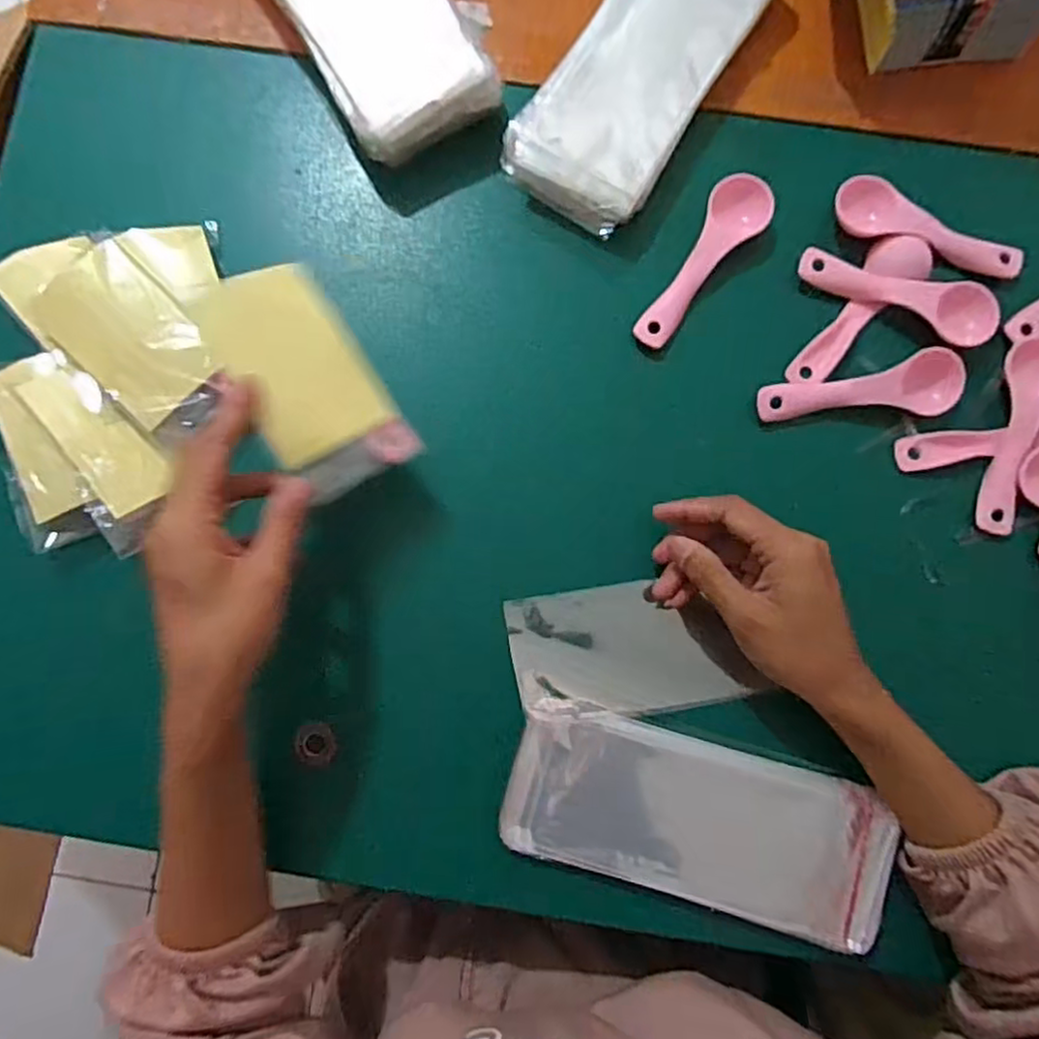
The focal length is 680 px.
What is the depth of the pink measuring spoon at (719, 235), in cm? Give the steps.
Edge pixels: (760, 177), (646, 349)
Real span across the line of sight ~ 12.2 cm
Span in pixels = sqrt((760 - 646)**2 + (349 - 177)**2) = 206 px
Depth = focal length * real span / span in pixels = 680 * 12.2 / 206 = 40.3 cm
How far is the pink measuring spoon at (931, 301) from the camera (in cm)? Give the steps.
Edge pixels: (797, 273), (999, 323)
Real span across the line of sight ~ 12.0 cm
Span in pixels = sqrt((999 - 797)**2 + (323 - 273)**2) = 208 px
Depth = focal length * real span / span in pixels = 680 * 12.0 / 208 = 39.2 cm
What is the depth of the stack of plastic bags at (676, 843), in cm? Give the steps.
Edge pixels: (512, 765), (890, 881)
Real span across the line of sight ~ 20.7 cm
Span in pixels = sqrt((890 - 512)**2 + (881 - 765)**2) = 395 px
Depth = focal length * real span / span in pixels = 680 * 20.7 / 395 = 35.6 cm
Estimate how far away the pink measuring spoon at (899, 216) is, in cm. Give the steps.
Edge pixels: (834, 197), (1023, 255)
Real span across the line of sight ~ 11.7 cm
Span in pixels = sqrt((1023 - 834)**2 + (255 - 197)**2) = 198 px
Depth = focal length * real span / span in pixels = 680 * 11.7 / 198 = 40.2 cm
